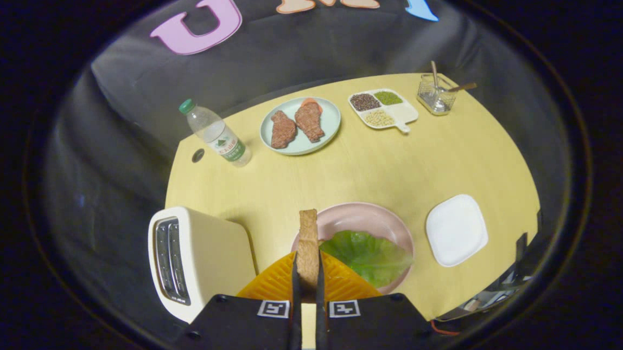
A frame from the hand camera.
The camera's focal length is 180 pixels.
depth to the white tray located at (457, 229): 0.24 m
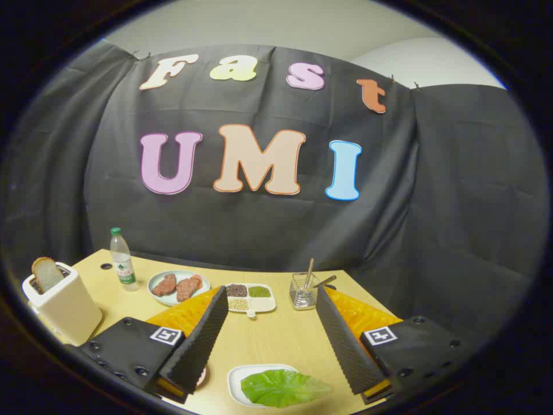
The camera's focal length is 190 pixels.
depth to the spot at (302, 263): 0.86 m
